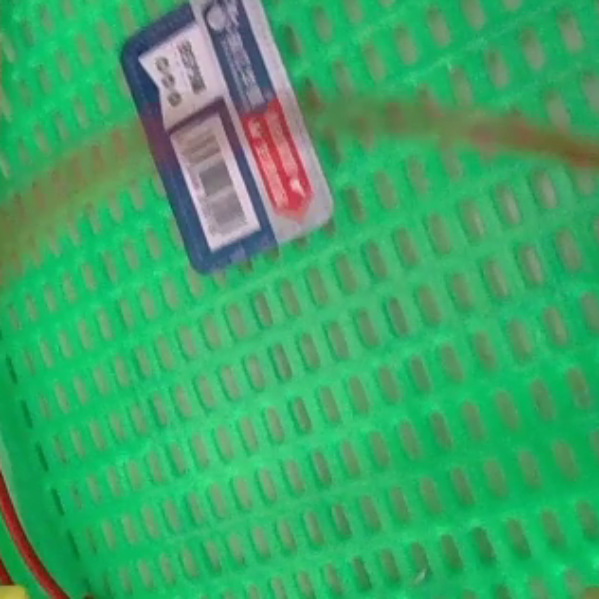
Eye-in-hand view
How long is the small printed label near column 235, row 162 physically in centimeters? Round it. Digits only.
5
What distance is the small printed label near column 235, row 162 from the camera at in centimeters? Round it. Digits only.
15
